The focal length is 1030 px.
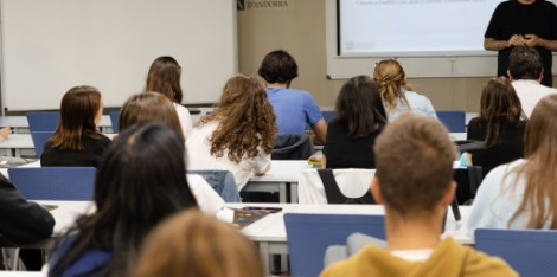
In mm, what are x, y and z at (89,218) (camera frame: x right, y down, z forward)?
(-407, 172, 2255)

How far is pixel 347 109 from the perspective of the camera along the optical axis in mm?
4879

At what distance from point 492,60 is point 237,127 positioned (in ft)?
16.7

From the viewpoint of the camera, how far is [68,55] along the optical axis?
9794 millimetres

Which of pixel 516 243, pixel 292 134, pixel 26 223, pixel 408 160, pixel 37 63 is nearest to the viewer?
pixel 408 160

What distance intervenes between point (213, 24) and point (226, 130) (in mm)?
4942

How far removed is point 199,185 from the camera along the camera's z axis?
12.2 ft

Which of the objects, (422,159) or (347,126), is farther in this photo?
(347,126)

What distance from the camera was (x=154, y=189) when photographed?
7.00 ft

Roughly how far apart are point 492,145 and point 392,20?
15.8 feet

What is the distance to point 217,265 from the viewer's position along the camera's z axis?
109 centimetres

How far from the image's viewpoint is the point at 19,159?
243 inches

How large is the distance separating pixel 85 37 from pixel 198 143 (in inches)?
199

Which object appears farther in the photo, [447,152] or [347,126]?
[347,126]

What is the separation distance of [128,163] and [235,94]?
2.97 meters

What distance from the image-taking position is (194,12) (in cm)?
987

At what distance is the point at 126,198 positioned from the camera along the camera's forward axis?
2.15 m

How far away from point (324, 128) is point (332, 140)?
1459 millimetres

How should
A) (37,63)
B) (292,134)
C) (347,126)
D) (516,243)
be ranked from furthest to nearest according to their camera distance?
1. (37,63)
2. (292,134)
3. (347,126)
4. (516,243)

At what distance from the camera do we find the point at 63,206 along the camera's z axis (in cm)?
450

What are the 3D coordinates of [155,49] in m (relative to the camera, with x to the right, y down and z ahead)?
(-1.16, -0.85, 9.89)

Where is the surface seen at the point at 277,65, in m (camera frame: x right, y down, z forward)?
(0.00, -0.46, 6.57)

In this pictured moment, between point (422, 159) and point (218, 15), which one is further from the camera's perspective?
point (218, 15)
